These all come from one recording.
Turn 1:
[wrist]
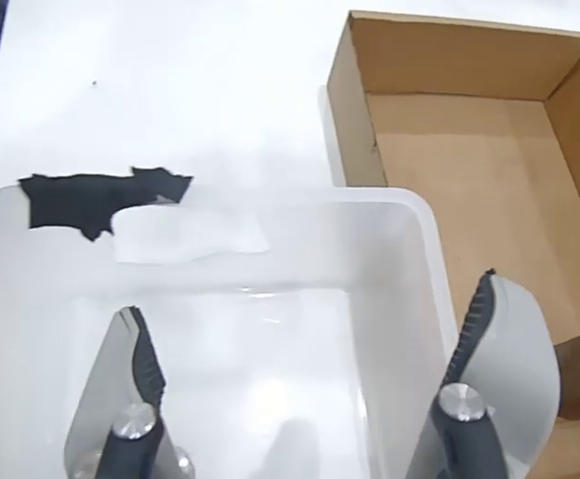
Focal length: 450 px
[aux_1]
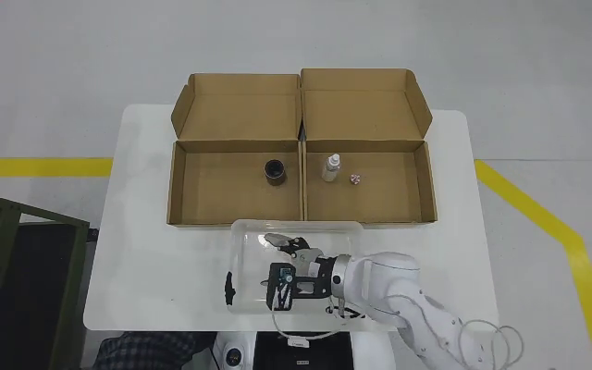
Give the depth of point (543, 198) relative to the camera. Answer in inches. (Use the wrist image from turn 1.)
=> Point (543, 198) is at a depth of 14.1 inches.
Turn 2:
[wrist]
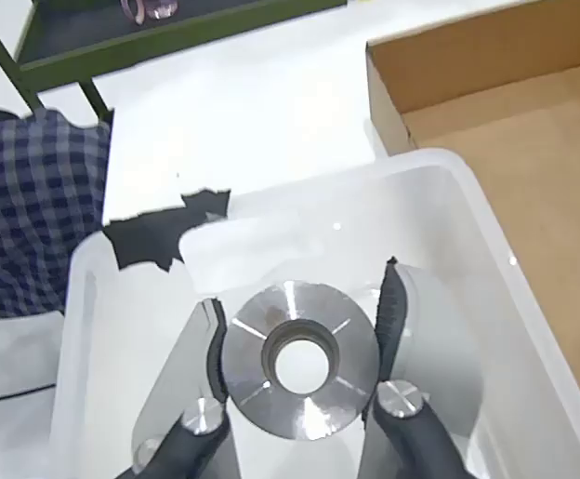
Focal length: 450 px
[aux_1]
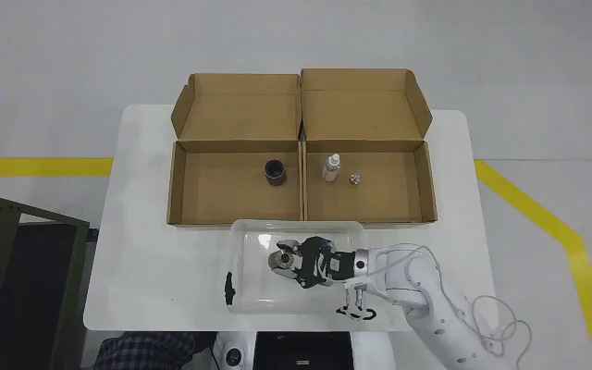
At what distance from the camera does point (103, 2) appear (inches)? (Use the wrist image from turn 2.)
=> The camera sees point (103, 2) at a depth of 44.1 inches.
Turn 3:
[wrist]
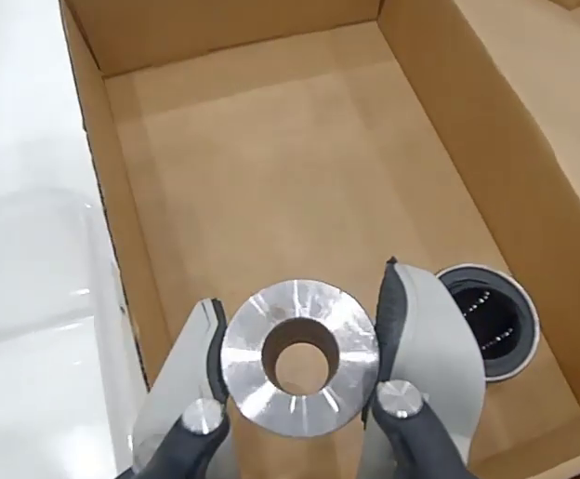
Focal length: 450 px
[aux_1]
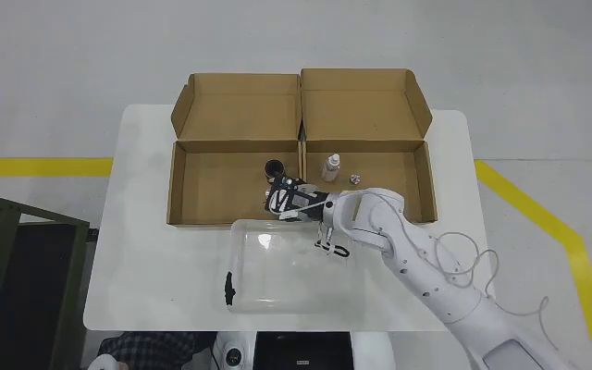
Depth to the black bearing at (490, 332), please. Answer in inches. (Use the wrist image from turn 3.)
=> The black bearing at (490, 332) lies at roughly 7.6 inches from the camera.
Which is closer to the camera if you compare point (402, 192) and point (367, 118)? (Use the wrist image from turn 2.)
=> Checking point (402, 192) against point (367, 118), the one with less depth is point (402, 192).
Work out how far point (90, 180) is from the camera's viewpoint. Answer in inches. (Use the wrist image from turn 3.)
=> Point (90, 180) is at a depth of 11.5 inches.
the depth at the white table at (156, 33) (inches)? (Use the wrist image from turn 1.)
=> Along the camera's viewing axis, the white table at (156, 33) is 14.8 inches out.
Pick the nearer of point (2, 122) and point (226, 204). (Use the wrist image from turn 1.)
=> Of point (2, 122) and point (226, 204), nearest the camera position is point (226, 204).
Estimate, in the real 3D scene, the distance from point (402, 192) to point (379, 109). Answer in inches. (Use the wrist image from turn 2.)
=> From point (402, 192) to point (379, 109) it is 5.7 inches.
